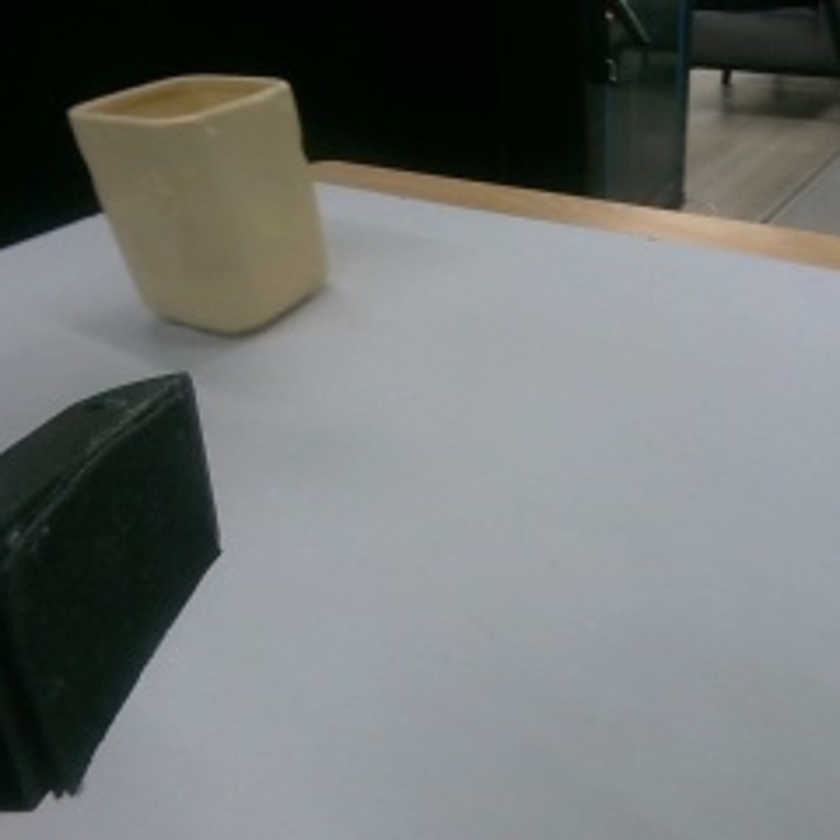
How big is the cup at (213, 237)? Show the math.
True size: about 14.2 cm
Edge pixels: (173, 77), (237, 332)
Apparent size = sqrt((237 - 173)^2 + (332 - 77)^2) = 263 px
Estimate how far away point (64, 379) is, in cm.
37.0
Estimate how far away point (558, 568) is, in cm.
24.9
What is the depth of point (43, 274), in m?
0.483
